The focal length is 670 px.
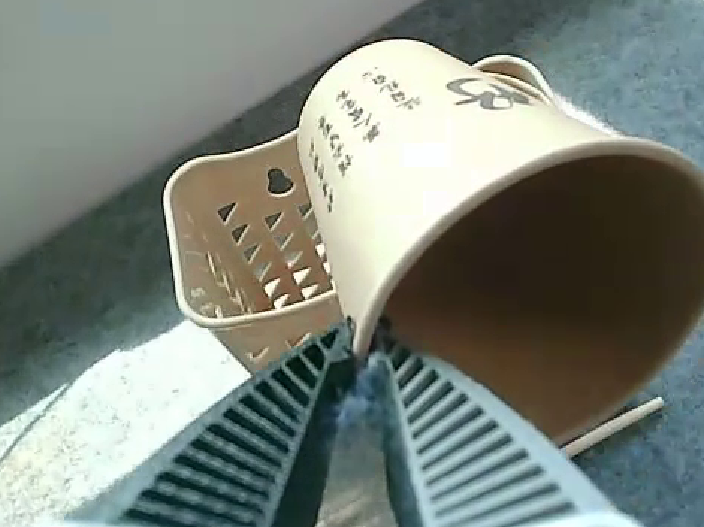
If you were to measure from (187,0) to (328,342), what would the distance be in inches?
13.80

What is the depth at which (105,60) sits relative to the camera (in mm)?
413

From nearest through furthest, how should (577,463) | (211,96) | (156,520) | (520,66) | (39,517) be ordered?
1. (156,520)
2. (520,66)
3. (577,463)
4. (39,517)
5. (211,96)

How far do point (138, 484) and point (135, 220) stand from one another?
0.40 m

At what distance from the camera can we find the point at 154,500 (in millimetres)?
90

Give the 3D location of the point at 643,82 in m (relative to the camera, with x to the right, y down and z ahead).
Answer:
(0.194, -0.121, 0.441)

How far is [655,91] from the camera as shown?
435mm

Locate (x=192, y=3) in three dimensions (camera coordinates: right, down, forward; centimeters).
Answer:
(-10.0, -16.3, 42.1)

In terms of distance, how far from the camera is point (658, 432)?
32.6 centimetres

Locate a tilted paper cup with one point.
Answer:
[495,224]

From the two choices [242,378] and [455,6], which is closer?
[242,378]

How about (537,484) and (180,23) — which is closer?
(537,484)

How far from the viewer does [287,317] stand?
22.7cm

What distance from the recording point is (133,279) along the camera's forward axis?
439mm

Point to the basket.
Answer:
(233, 256)

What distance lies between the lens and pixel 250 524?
8.8 cm

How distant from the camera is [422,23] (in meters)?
0.52

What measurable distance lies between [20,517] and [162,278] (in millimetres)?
151
